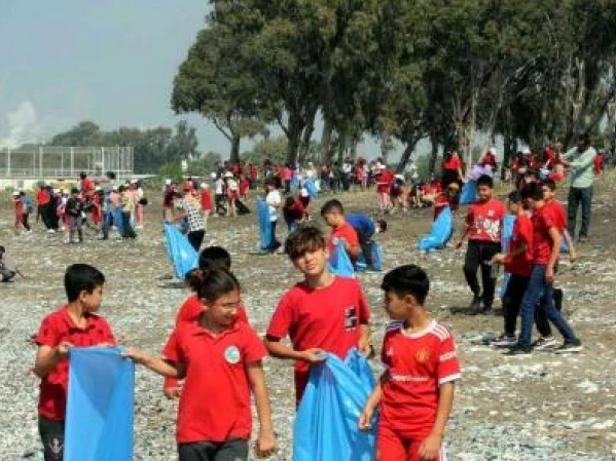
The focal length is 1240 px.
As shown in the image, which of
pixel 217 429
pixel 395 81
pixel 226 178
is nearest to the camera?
pixel 217 429

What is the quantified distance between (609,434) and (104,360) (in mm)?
4803

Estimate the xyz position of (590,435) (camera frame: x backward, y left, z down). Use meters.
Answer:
(-9.61, -2.18, 1.58)

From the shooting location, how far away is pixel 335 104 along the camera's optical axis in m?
50.4

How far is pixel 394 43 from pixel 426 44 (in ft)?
5.78

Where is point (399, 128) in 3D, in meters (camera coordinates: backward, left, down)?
(-60.10, -4.39, -4.89)

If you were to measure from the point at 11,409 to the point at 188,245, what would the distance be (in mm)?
10320

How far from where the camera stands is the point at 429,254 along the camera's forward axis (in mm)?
24135

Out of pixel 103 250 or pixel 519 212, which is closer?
pixel 519 212

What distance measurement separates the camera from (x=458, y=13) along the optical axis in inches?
1867

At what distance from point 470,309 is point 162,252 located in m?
14.0

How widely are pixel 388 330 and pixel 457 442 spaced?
11.2ft

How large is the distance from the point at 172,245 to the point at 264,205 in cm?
627

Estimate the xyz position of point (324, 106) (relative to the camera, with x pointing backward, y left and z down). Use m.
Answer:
(-49.87, -0.65, -4.97)

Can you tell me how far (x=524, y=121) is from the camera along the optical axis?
63.5 metres

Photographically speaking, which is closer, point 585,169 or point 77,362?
point 77,362

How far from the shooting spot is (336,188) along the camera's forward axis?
50.6 m

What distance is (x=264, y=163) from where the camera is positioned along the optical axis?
183 feet

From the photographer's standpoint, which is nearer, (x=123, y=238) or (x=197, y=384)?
(x=197, y=384)

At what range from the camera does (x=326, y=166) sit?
165 feet

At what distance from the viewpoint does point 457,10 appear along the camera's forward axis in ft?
156

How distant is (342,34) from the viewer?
45769 mm

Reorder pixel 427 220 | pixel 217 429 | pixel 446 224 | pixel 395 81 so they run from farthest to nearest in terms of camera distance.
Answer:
pixel 395 81 → pixel 427 220 → pixel 446 224 → pixel 217 429
